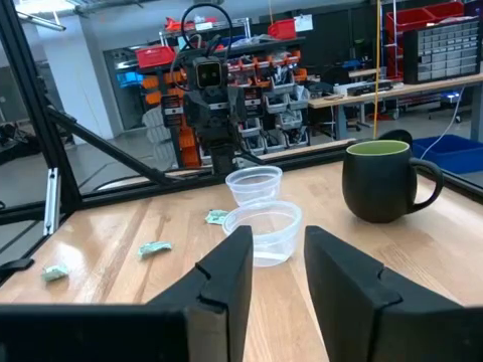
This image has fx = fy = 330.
**Question:** How much more forward travel do the fingers need to be level with the dark green mug seen at x=378, y=172, in centimetres? Leave out the unit.
**Answer:** 31.3

**Question:** Relative to the gripper, is the dark green mug seen at x=378, y=172 on the left?
**Answer:** Nope

